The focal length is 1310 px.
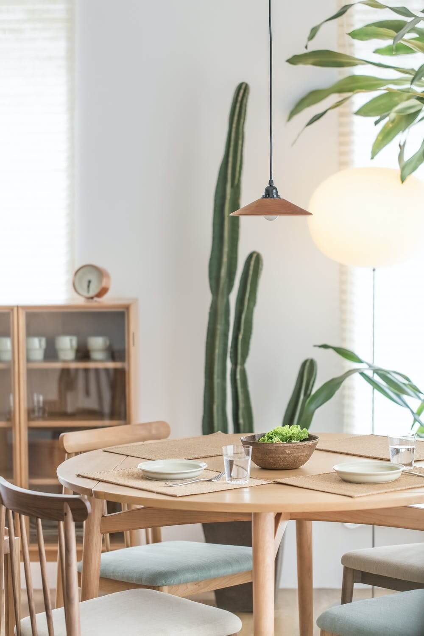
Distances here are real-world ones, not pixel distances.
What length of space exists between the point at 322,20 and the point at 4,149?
1.74 m

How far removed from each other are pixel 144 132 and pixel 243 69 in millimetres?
590

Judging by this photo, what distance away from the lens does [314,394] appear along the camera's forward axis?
5.47 m

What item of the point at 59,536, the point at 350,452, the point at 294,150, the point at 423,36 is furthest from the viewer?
the point at 294,150

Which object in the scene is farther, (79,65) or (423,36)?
(79,65)

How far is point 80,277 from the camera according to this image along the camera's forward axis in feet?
20.3

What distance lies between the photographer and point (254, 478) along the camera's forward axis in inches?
130

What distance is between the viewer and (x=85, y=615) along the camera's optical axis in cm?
319

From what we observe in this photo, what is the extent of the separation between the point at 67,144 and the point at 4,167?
349mm

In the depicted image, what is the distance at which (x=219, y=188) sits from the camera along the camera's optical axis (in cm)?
593

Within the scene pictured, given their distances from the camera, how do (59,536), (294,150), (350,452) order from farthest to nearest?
(294,150) → (350,452) → (59,536)

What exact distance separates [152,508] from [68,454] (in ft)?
3.21

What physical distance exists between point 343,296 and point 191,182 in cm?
95

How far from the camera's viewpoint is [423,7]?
6430 millimetres

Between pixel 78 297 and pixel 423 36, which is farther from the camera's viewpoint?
pixel 78 297

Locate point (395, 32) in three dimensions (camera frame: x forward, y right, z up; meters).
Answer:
(5.44, 0.76, 1.19)

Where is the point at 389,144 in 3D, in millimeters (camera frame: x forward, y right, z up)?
(6413, 864, 846)

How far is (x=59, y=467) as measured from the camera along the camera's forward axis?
12.2 feet

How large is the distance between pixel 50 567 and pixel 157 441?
90.7 inches

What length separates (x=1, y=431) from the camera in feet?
20.1

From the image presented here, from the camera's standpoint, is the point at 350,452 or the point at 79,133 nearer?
the point at 350,452

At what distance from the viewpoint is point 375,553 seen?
13.1 ft

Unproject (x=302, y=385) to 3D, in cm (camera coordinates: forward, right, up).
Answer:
(584, 40, -30)
